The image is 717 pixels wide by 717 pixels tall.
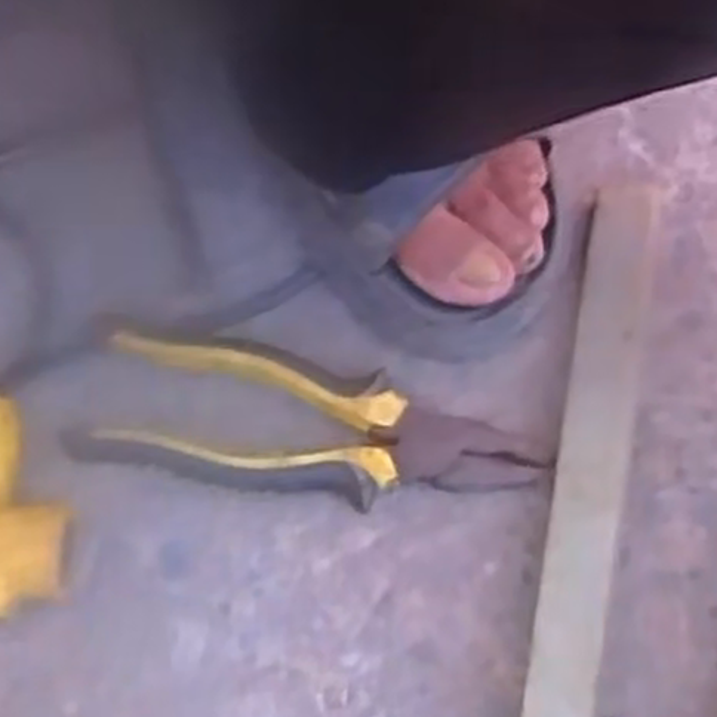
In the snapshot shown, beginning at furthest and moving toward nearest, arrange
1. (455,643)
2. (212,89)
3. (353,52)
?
(212,89), (455,643), (353,52)

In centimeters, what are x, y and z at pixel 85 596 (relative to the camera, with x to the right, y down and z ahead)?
(-11.1, 9.7, 46.9)

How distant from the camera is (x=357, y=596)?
1.581ft

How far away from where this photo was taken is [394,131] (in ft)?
1.369

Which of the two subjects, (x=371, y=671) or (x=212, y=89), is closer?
(x=371, y=671)

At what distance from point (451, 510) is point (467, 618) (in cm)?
4.5

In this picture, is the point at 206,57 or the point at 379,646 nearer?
the point at 379,646

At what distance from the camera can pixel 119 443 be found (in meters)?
0.468

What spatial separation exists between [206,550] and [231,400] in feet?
0.212

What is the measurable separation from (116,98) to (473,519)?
251 millimetres

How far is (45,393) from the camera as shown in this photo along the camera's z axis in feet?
1.585

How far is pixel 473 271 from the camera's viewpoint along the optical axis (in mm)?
492

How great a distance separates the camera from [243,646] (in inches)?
18.55

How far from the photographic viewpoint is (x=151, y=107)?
0.542 meters

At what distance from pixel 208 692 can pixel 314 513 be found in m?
0.085

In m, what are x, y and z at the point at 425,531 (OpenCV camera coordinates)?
(0.028, 0.073, 0.495)

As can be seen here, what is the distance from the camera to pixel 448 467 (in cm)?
49.2

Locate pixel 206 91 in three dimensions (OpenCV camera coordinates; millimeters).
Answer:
(-70, -122, 544)

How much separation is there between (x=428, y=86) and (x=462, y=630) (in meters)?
0.220

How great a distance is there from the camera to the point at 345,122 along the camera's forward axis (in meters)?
0.438

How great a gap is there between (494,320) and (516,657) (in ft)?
0.461

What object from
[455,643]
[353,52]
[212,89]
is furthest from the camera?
[212,89]

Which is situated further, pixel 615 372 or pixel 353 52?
pixel 615 372
